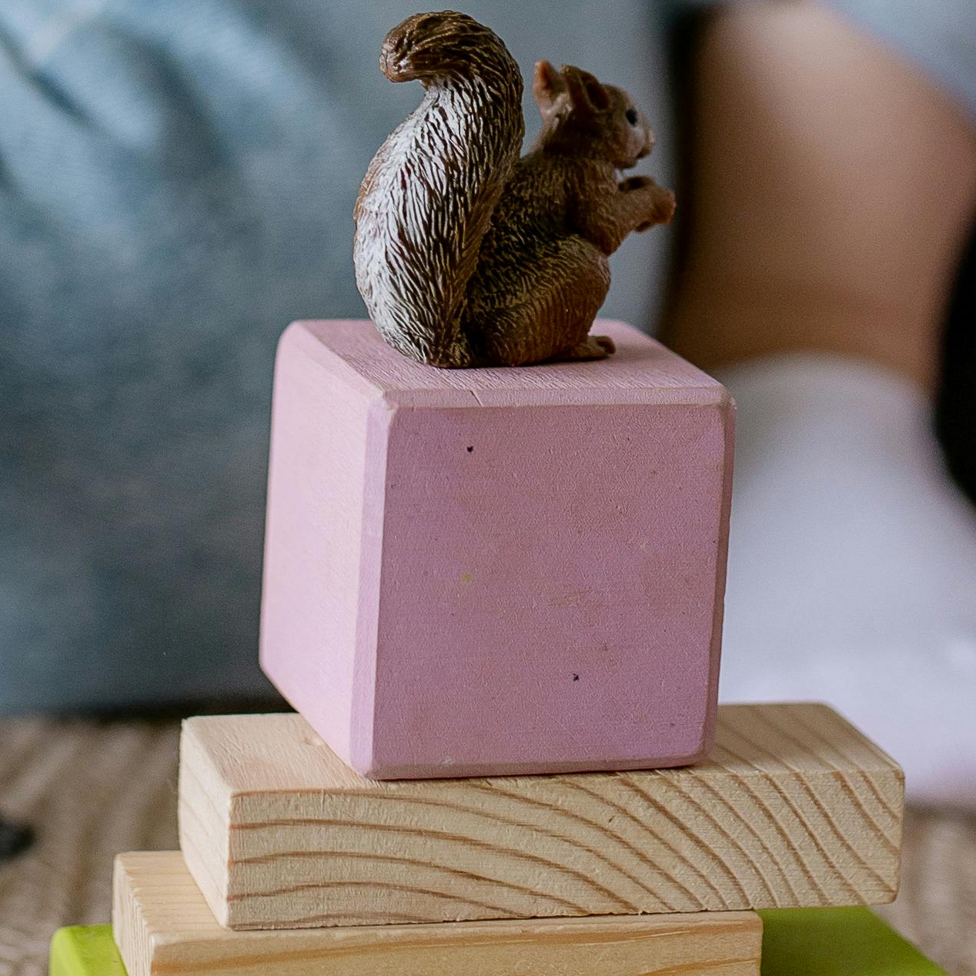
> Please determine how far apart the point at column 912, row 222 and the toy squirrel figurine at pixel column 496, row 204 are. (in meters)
0.205
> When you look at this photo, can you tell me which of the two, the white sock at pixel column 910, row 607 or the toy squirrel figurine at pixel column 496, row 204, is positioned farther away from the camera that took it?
white sock
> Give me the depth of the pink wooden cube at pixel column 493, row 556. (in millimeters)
438
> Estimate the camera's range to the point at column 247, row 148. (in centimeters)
60.3
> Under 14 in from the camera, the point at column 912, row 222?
no
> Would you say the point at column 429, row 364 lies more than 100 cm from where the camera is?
no
